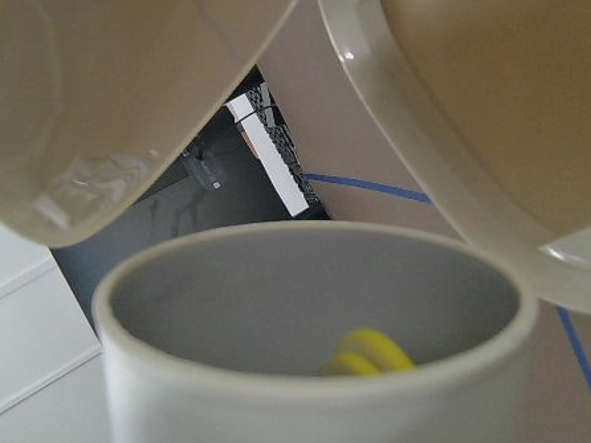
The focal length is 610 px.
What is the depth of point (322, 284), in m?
0.154
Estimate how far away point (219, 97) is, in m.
0.181
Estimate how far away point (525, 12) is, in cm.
18.1
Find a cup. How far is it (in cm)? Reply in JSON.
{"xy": [221, 322], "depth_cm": 15.1}
